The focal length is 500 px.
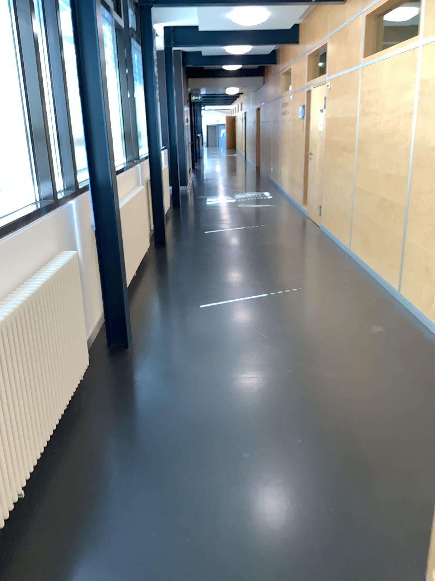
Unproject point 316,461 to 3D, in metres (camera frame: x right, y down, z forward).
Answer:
(0.47, 0.80, 2.36)

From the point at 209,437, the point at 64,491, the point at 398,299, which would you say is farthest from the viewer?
the point at 398,299

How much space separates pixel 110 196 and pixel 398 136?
2.55m

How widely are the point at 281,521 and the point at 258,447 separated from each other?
0.49 metres

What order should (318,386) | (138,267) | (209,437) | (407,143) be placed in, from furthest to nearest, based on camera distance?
(138,267)
(407,143)
(318,386)
(209,437)

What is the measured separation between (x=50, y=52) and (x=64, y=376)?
5.95ft

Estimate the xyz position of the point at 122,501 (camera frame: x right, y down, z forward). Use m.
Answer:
(-0.41, 0.90, 2.14)

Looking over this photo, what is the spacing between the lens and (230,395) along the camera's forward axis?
9.70 feet

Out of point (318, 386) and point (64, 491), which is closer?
point (64, 491)

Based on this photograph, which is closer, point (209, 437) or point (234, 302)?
point (209, 437)

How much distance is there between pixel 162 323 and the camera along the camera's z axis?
13.3 feet

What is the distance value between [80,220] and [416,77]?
9.27 ft

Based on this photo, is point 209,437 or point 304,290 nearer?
point 209,437

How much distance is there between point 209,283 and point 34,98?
2.55 metres

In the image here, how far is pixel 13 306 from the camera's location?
203cm

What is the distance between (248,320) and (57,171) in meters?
1.89

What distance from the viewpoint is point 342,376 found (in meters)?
3.14

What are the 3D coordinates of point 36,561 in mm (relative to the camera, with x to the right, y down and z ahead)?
(-674, 1008, 1861)

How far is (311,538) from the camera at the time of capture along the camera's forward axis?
1.94 meters

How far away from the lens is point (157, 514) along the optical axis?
2064 millimetres

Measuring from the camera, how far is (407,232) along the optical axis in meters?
4.25

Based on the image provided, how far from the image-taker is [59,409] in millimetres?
2593

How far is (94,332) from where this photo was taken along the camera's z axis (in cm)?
351
